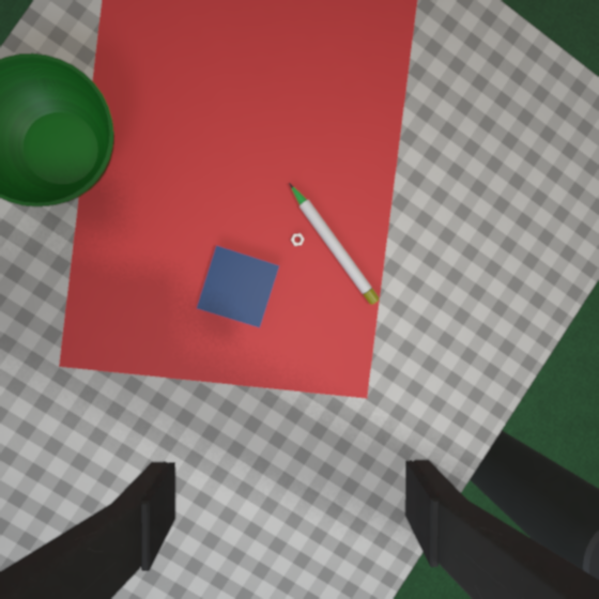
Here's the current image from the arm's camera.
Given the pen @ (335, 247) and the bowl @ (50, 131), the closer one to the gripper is the pen.
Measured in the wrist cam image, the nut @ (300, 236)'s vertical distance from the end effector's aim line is 0.107 m up.
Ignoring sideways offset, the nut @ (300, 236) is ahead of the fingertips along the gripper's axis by 0.207 m.
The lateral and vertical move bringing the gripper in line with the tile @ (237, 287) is 0.045 m left and 0.064 m up.
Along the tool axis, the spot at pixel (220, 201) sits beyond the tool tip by 0.208 m.
